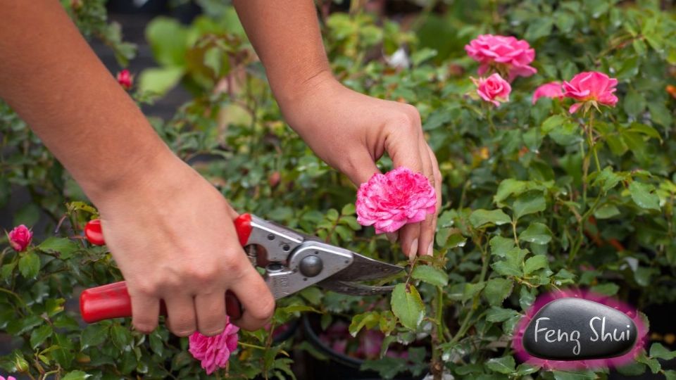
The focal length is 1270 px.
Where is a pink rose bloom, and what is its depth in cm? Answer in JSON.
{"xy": [395, 200], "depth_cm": 77.0}
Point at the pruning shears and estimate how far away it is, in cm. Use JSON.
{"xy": [279, 270], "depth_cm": 78.6}
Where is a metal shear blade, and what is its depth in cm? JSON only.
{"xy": [361, 274], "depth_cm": 81.2}
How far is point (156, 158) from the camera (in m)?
0.692
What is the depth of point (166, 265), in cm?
68.1
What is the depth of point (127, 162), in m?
0.685
